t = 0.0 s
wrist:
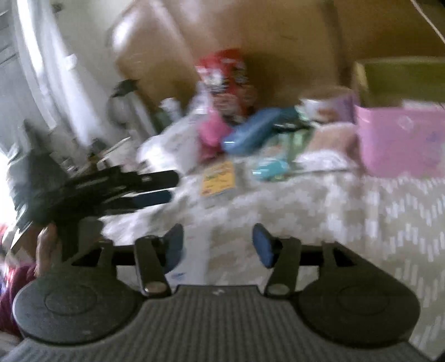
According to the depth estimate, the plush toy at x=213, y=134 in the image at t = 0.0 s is 14.8 inches from the camera.
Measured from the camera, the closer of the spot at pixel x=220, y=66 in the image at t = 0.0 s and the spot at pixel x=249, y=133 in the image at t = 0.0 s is the spot at pixel x=249, y=133 in the image at t = 0.0 s.
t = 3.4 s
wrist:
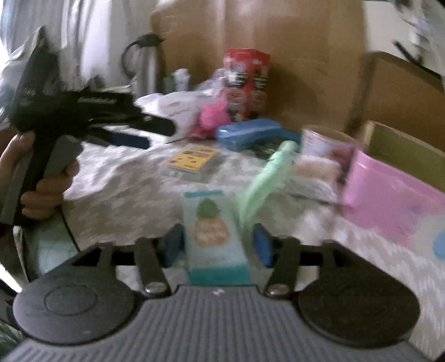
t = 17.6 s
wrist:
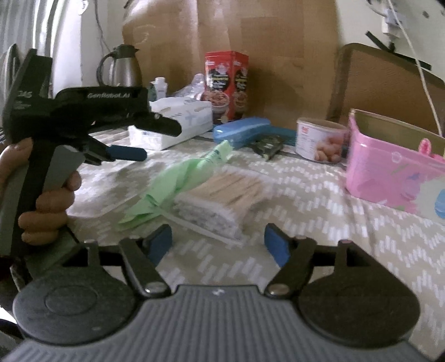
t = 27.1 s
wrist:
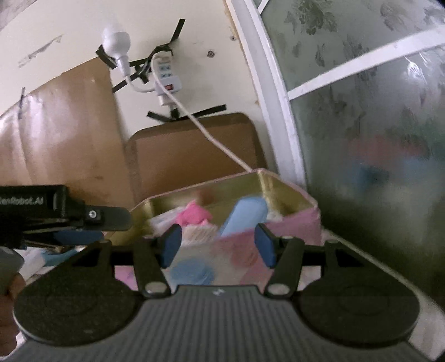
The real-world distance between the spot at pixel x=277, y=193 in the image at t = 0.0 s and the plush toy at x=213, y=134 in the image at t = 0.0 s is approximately 8.3 inches.
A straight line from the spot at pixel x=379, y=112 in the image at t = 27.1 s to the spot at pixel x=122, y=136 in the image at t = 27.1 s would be 23.2 inches long.
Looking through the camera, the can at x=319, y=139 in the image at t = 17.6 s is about 10.3 inches away.
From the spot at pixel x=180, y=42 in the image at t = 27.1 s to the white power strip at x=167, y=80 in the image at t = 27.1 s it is 6.8 inches.
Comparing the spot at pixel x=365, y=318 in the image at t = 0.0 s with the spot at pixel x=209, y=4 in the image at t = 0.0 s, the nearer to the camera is the spot at pixel x=365, y=318 in the image at t = 0.0 s.
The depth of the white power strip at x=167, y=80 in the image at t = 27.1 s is 18.4 inches.
